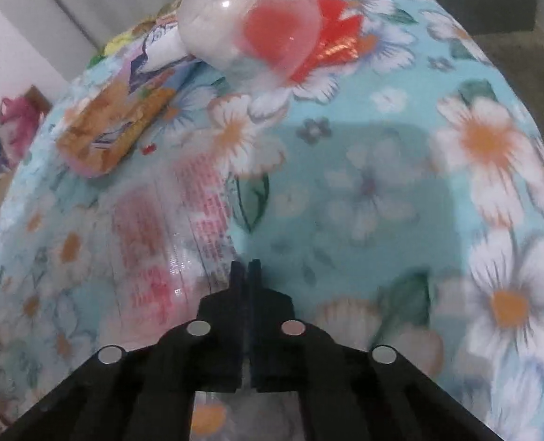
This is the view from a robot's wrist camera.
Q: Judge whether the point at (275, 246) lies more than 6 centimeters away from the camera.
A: yep
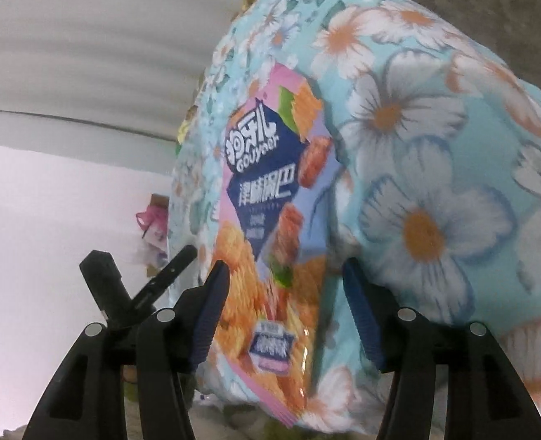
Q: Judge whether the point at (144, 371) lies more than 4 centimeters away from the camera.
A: yep
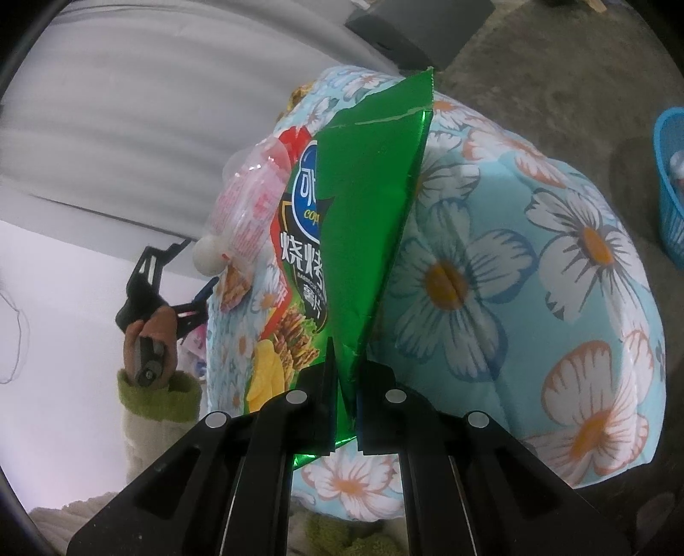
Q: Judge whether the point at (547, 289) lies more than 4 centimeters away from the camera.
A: yep
